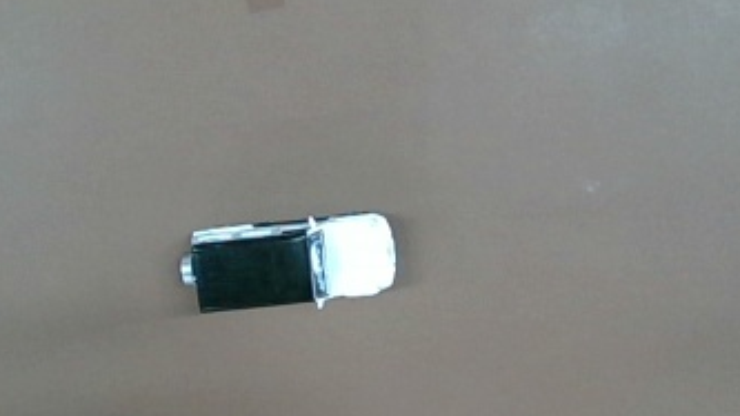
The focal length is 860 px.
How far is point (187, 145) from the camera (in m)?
0.557
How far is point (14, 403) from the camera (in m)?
0.583
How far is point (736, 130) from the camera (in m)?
0.548
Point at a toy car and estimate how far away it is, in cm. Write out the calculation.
Position in the image: (252, 265)
Edges: (180, 272), (393, 256)
Apparent size = sqrt((393 - 180)^2 + (272 - 256)^2) = 214 px
True size ≈ 13.3 cm
Depth = focal length * true size / apparent size = 860 * 13.3 / 214 = 53.4 cm
